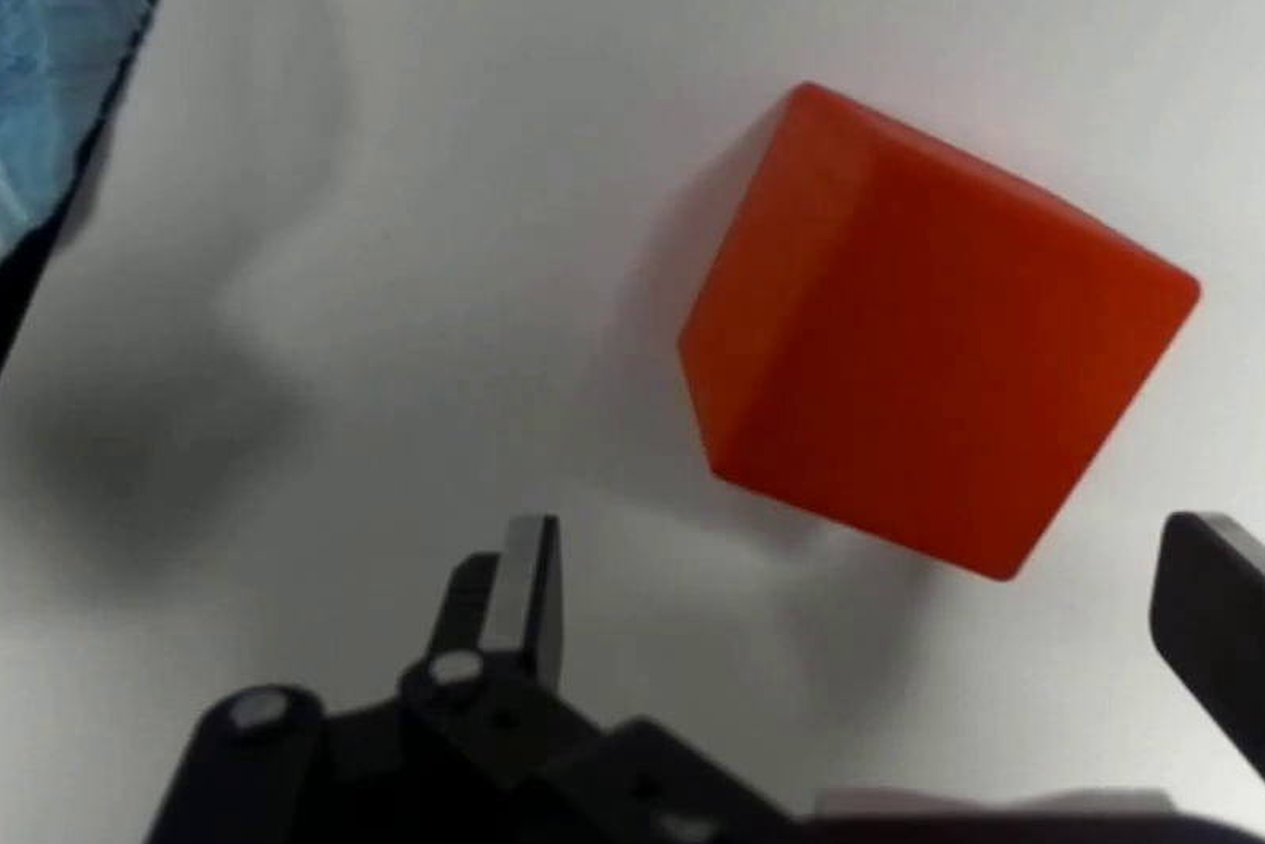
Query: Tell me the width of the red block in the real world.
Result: 51 millimeters
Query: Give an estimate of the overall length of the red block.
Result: 74 millimeters
